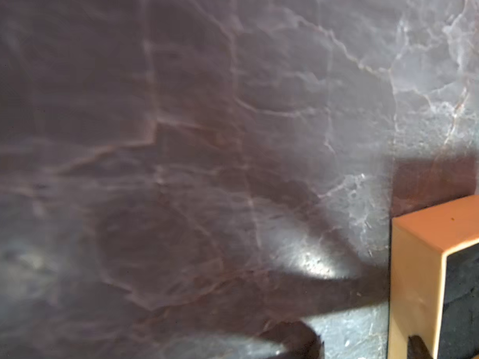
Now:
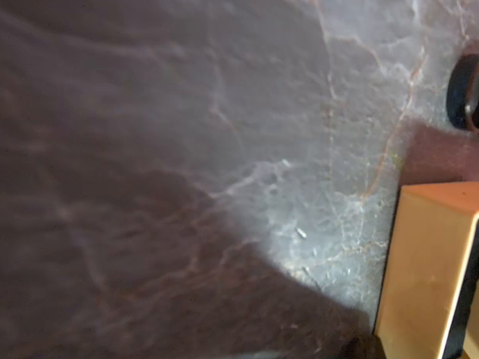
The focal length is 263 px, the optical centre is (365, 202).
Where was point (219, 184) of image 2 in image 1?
[324, 189]
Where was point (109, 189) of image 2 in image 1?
[271, 190]
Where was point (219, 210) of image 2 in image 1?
[321, 205]
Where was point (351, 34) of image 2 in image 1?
[411, 86]
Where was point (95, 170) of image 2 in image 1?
[266, 179]
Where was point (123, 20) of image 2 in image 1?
[289, 98]
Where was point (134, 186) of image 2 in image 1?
[282, 189]
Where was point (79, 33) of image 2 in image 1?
[270, 108]
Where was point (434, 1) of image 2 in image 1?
[475, 54]
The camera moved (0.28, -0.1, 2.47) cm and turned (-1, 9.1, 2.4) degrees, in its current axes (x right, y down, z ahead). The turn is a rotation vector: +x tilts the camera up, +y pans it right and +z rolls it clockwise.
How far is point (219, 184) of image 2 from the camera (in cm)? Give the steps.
In image 1: (324, 189)
Lens distortion: small
Corrected for the turn = (324, 189) rotated by (1, -9.1, -2.4) degrees = (279, 186)
Shift in x = 279 - 219 = 60 px
Pixels from centre = 279 - 365 = -86 px
Depth = (focal length * move right - pixels from centre * move ahead) / shift = (263 * 0.28 - (-86) * 2.47) / 60 = (73.64 - (-212.42)) / 60 = 286.06 / 60 = 4.8 cm
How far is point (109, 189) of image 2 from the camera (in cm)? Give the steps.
In image 1: (271, 190)
Lens distortion: small
Corrected for the turn = (271, 190) rotated by (1, -9.1, -2.4) degrees = (220, 189)
Shift in x = 220 - 109 = 111 px
Pixels from centre = 220 - 365 = -145 px
Depth = (focal length * move right - pixels from centre * move ahead) / shift = (263 * 0.28 - (-145) * 2.47) / 111 = (73.64 - (-358.15)) / 111 = 431.79 / 111 = 3.9 cm
